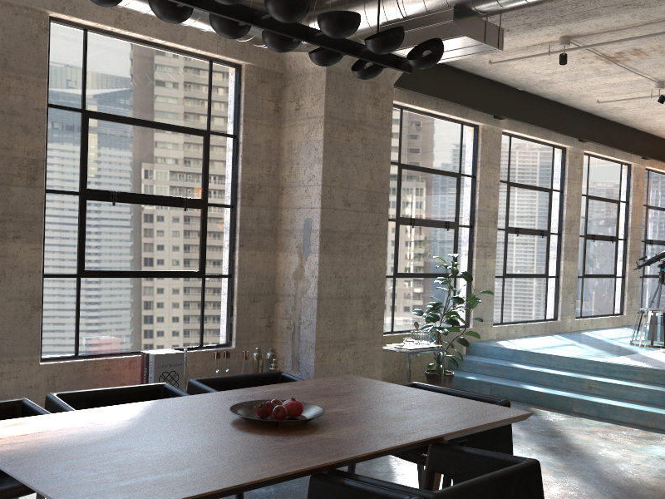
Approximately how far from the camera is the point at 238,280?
660cm

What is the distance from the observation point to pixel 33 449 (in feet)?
8.86

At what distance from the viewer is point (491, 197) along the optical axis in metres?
9.43

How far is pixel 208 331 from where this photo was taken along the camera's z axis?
6.47 meters

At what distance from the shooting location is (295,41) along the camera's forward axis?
352 cm

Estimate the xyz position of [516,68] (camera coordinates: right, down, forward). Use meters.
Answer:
(2.08, -2.04, 8.43)

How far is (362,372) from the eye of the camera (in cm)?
695

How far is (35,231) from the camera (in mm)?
5289

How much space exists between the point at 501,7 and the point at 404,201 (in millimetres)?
3563

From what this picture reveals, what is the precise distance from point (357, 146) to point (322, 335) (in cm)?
176

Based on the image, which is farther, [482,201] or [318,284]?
[482,201]

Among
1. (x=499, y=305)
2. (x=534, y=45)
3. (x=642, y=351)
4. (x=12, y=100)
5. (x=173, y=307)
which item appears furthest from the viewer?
(x=499, y=305)

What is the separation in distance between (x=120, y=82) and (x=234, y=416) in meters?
3.43

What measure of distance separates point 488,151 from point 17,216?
19.6 ft

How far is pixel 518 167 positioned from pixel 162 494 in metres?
8.49

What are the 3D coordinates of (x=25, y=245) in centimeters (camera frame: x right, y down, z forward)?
(-219, -3, 524)

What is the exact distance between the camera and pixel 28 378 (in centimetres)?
527

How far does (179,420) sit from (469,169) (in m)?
6.64

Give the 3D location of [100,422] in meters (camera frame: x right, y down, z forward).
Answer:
(-1.00, 0.75, 3.15)

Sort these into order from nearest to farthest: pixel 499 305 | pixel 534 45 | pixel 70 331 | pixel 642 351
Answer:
1. pixel 70 331
2. pixel 534 45
3. pixel 642 351
4. pixel 499 305

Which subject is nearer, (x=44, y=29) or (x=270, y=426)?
(x=270, y=426)

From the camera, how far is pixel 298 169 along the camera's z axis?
6724 millimetres

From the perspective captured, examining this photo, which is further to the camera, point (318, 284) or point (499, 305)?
point (499, 305)
